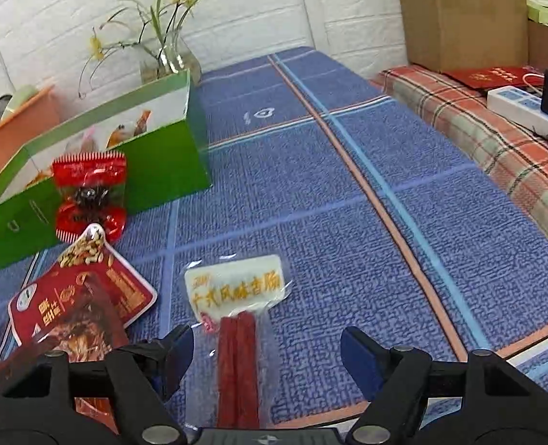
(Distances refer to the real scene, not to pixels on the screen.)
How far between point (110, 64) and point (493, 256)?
2.470 feet

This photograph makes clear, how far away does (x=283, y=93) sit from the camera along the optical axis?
0.466 metres

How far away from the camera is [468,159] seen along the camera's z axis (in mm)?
258

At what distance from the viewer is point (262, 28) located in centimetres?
66.3

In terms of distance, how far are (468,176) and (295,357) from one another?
187 millimetres

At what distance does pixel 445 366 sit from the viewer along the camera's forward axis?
0.270ft

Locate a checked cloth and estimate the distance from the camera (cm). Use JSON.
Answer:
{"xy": [532, 181], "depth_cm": 34.3}

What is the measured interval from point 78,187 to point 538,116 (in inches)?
22.06

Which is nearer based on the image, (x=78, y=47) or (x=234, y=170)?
(x=234, y=170)

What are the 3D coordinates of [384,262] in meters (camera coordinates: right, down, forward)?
(0.066, 0.023, 0.204)

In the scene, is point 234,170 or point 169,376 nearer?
point 169,376

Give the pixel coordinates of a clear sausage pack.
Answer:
[239, 315]

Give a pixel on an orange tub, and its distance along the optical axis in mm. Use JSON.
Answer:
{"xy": [3, 142], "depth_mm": 458}

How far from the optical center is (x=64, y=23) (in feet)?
1.868

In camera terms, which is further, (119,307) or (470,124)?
(470,124)

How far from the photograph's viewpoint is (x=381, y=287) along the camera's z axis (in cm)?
19.1

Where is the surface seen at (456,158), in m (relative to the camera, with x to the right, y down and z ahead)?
(0.148, -0.053, 0.262)

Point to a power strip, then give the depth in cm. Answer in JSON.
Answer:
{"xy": [542, 118], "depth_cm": 38.0}

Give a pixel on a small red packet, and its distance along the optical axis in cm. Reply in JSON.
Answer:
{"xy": [90, 200], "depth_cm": 27.8}

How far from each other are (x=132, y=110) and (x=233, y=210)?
27.4 cm

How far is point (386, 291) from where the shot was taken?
7.41 inches

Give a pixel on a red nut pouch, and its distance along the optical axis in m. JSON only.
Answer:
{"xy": [84, 296], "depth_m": 0.211}

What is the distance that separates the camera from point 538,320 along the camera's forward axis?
14.5 cm
